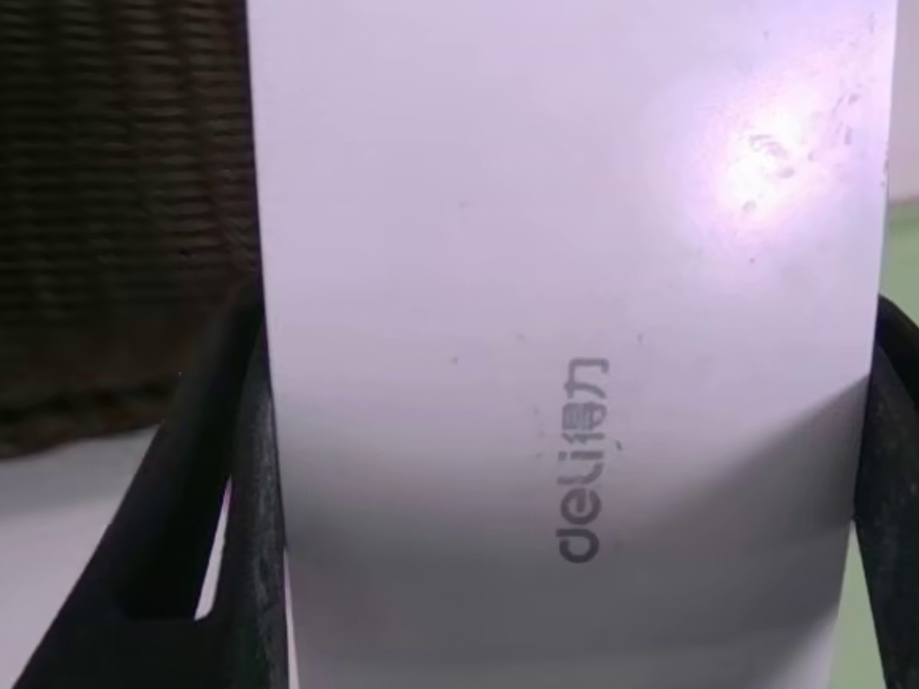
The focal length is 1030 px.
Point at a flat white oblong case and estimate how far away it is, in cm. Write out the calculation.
Position in the image: (564, 238)
Endpoints: (266, 323), (873, 323)
Size in pixels = 873 - 266 = 607 px
Real size ~ 6.8 cm
Distance = focal length * real size / size in pixels = 1030 * 6.8 / 607 = 11.5 cm
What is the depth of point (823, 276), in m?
0.113
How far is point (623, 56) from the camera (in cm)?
10.6
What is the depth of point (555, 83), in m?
0.106
